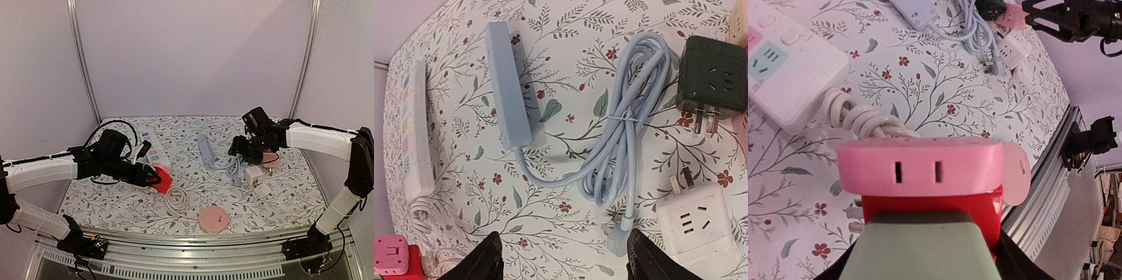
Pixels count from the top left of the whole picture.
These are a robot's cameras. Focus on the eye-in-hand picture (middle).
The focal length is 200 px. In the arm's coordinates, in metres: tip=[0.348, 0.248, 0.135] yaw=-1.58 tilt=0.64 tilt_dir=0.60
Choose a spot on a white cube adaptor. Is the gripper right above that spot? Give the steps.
White cube adaptor: at (695, 224)
Where the gripper would land: (603, 201)
Error right in the picture: about 0.080 m
Error up in the picture: about -0.012 m
Picture right, in the arm's axes = (cos(yaw), sin(yaw)) = (cos(-1.58), sin(-1.58)) = (-0.009, -1.000)
Picture up, in the arm's axes = (-sin(yaw), cos(yaw)) = (1.000, -0.009)
Move = error right * picture right + error up * picture up = 0.080 * (-0.009, -1.000) + (-0.012) * (1.000, -0.009) = (-0.013, -0.080) m
New position = tip + move = (0.348, 0.248) + (-0.013, -0.080) = (0.335, 0.168) m
Distance to move = sqrt((-0.013)^2 + (-0.080)^2) = 0.081 m
Lined up (within 0.02 m)? 0.081 >= 0.02, so no
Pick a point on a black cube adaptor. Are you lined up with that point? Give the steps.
Black cube adaptor: at (713, 70)
Where the gripper would land: (603, 201)
Error right in the picture: about 0.101 m
Error up in the picture: about 0.103 m
Picture right, in the arm's axes = (cos(yaw), sin(yaw)) = (cos(-1.58), sin(-1.58)) = (-0.009, -1.000)
Picture up, in the arm's axes = (-sin(yaw), cos(yaw)) = (1.000, -0.009)
Move = error right * picture right + error up * picture up = 0.101 * (-0.009, -1.000) + 0.103 * (1.000, -0.009) = (0.102, -0.102) m
New position = tip + move = (0.348, 0.248) + (0.102, -0.102) = (0.450, 0.146) m
Distance to move = sqrt(0.102^2 + (-0.102)^2) = 0.144 m
Lined up (within 0.02 m)? 0.144 >= 0.02, so no
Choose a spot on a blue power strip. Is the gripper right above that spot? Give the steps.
Blue power strip: at (507, 87)
Where the gripper would land: (603, 201)
Error right in the picture: about -0.096 m
Error up in the picture: about 0.120 m
Picture right, in the arm's axes = (cos(yaw), sin(yaw)) = (cos(-1.58), sin(-1.58)) = (-0.009, -1.000)
Picture up, in the arm's axes = (-sin(yaw), cos(yaw)) = (1.000, -0.009)
Move = error right * picture right + error up * picture up = -0.096 * (-0.009, -1.000) + 0.120 * (1.000, -0.009) = (0.121, 0.095) m
New position = tip + move = (0.348, 0.248) + (0.121, 0.095) = (0.469, 0.343) m
Distance to move = sqrt(0.121^2 + 0.095^2) = 0.154 m
Lined up (within 0.02 m)? 0.154 >= 0.02, so no
